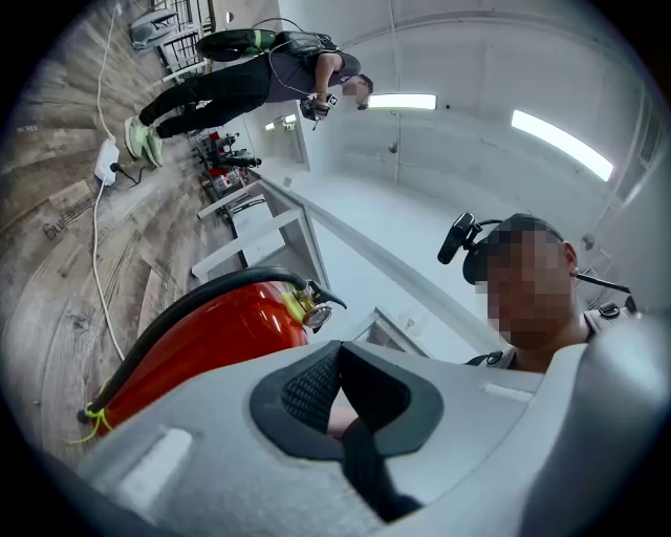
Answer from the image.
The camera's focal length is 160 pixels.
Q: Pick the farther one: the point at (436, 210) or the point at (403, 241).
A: The point at (436, 210).
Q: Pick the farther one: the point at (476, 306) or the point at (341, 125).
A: The point at (341, 125).
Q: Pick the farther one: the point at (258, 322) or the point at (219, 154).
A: The point at (219, 154).
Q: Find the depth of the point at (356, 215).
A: 2.13m.
